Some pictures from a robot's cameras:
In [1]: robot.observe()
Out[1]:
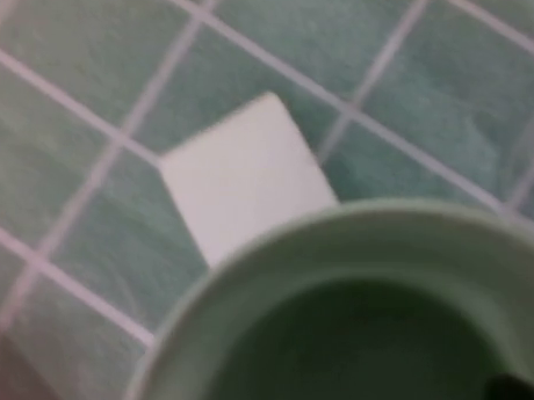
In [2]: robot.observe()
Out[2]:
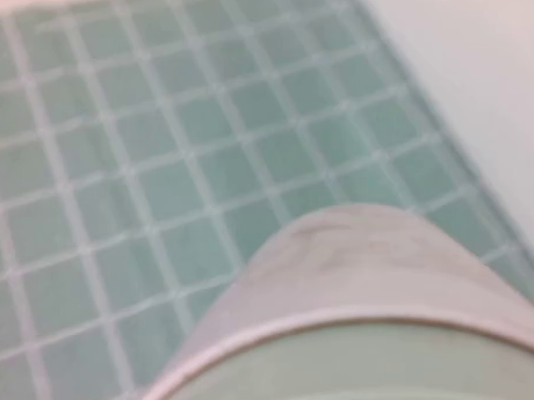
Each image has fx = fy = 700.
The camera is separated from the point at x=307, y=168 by 0.475 m.
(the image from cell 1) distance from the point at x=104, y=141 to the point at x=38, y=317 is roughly 0.054 m
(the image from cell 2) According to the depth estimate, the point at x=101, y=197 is 0.450 m from the camera.
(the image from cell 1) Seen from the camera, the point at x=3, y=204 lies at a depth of 0.209 m.
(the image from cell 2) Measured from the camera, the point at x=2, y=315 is 0.395 m away.
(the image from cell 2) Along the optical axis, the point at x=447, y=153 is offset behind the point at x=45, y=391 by 0.119 m.
